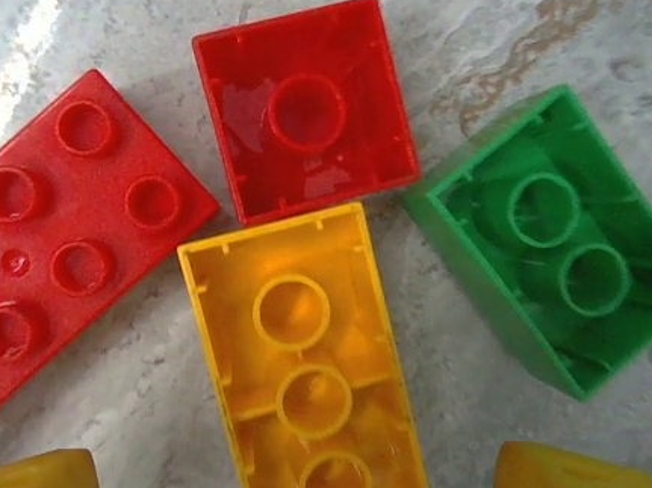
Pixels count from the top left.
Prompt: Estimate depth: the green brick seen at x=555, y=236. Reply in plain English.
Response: From the viewpoint of this photo, the green brick seen at x=555, y=236 is 11 cm away.

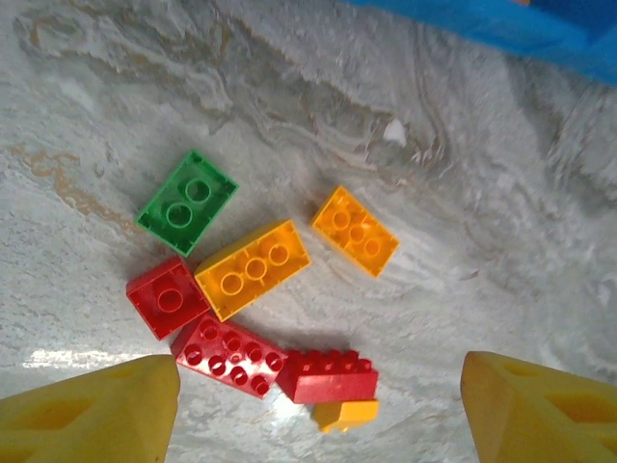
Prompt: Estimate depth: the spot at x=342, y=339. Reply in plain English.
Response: From the viewpoint of this photo, the spot at x=342, y=339 is 28 cm away.

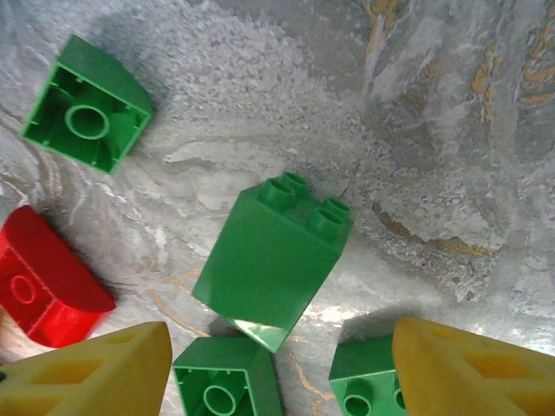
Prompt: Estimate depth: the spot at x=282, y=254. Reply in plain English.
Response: From the viewpoint of this photo, the spot at x=282, y=254 is 9 cm away.

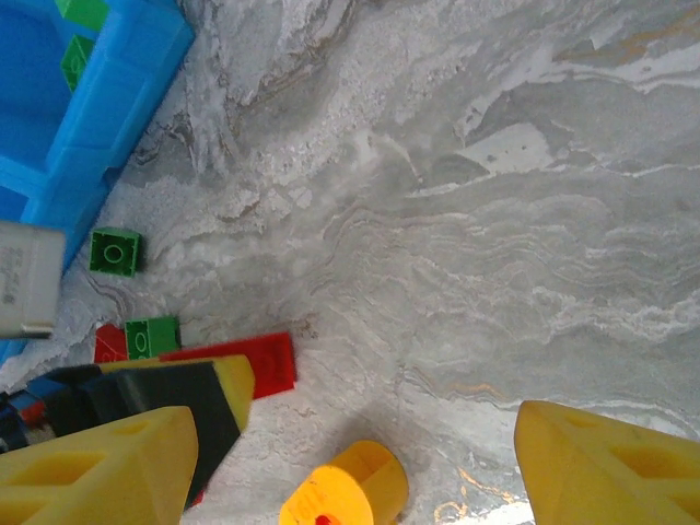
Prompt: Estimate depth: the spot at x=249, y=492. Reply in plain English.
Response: From the viewpoint of this photo, the spot at x=249, y=492 is 27 cm away.

